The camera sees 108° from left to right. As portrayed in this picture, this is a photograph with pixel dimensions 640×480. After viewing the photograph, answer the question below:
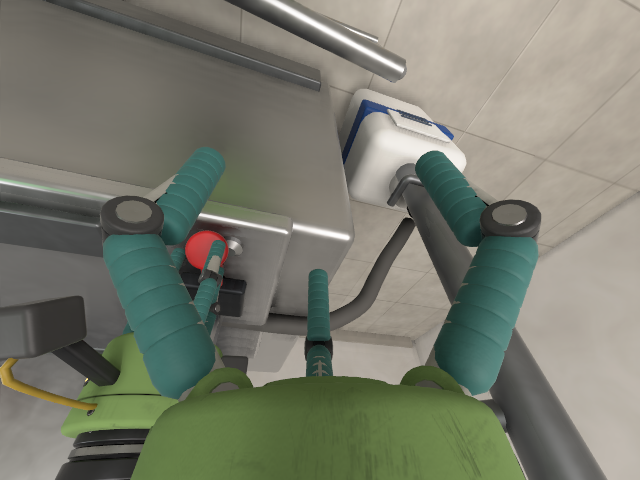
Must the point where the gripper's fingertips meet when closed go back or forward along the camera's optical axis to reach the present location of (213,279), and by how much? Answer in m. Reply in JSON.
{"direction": "forward", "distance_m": 0.080}

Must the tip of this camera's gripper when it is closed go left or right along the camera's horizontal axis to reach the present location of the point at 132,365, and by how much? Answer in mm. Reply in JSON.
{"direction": "left", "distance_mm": 118}

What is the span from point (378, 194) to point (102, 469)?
2.412 feet

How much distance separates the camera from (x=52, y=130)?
306 millimetres

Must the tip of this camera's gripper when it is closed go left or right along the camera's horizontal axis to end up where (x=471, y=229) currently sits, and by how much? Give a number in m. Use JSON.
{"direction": "right", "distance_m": 0.048}

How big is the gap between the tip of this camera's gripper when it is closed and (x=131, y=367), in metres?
0.153

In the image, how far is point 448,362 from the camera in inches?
2.14

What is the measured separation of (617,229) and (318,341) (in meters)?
2.165

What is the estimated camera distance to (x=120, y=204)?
0.063m

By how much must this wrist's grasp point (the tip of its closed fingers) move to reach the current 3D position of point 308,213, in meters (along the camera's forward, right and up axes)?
(0.212, -0.017, 0.022)

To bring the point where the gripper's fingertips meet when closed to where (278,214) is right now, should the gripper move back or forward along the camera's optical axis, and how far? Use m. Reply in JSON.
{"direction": "forward", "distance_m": 0.163}

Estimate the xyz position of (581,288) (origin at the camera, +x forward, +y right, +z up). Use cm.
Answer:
(149.3, 166.9, -31.0)

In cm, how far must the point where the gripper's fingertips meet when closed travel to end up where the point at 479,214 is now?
7.5

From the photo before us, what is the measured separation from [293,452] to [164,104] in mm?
571

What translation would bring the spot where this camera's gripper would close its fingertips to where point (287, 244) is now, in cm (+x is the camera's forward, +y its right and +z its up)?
(16.7, -4.1, -2.2)

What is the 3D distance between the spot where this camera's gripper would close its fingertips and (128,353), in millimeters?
155

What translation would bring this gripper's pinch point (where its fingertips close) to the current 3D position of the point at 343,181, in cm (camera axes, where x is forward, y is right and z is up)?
(30.6, 4.4, 9.2)

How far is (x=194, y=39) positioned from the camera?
27.28 inches

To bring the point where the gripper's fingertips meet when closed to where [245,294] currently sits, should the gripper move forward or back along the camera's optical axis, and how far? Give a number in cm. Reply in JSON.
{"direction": "forward", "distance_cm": 22.6}

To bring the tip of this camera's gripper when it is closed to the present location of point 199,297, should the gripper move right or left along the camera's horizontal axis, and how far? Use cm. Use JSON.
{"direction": "left", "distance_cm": 10.0}
